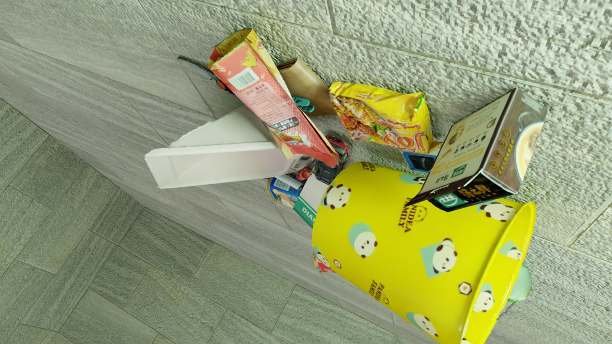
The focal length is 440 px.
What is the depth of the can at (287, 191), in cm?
99.8
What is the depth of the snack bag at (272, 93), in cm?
59.7
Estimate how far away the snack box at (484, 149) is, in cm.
45.7
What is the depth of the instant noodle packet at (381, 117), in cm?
55.3
